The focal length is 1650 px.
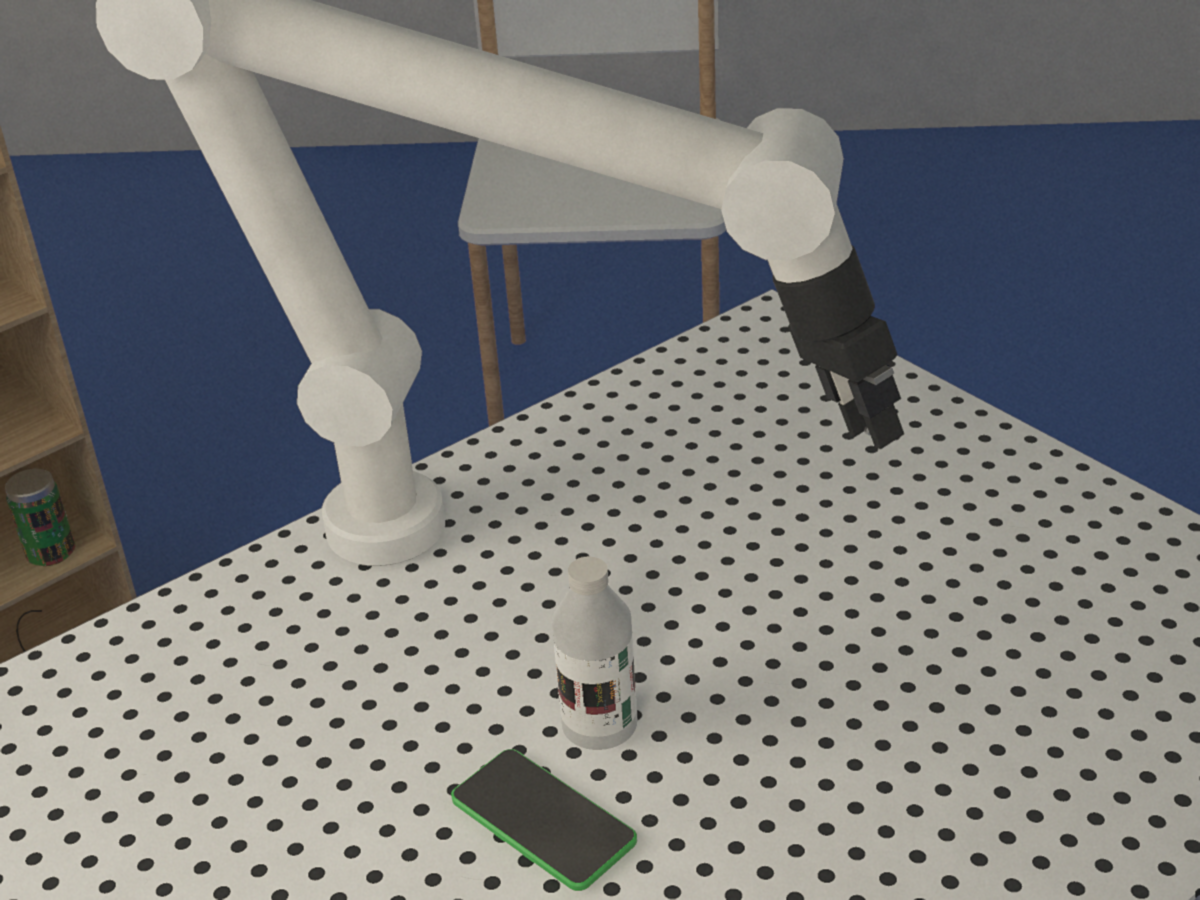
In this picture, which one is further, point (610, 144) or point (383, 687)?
point (383, 687)

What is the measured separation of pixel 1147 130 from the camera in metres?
3.856

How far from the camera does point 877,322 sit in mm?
1314

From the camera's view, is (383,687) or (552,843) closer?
(552,843)

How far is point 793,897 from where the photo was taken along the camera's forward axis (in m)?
1.191

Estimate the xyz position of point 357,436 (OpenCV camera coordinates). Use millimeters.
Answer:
(-212, -12, 1443)

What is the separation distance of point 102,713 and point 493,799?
1.169 ft

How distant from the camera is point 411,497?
60.15 inches

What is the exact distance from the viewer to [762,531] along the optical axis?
1.532 meters

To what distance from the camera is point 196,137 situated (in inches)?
52.05

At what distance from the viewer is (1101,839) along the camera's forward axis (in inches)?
47.96

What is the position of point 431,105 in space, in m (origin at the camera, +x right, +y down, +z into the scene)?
(-0.129, -0.263, 1.264)

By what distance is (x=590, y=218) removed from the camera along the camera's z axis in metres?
2.676

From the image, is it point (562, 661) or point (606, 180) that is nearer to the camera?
point (562, 661)

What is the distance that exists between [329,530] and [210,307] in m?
2.020

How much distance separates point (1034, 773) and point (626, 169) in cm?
56.1

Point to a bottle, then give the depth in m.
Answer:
[594,659], 1.262 m

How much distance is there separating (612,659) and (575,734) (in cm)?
8.8
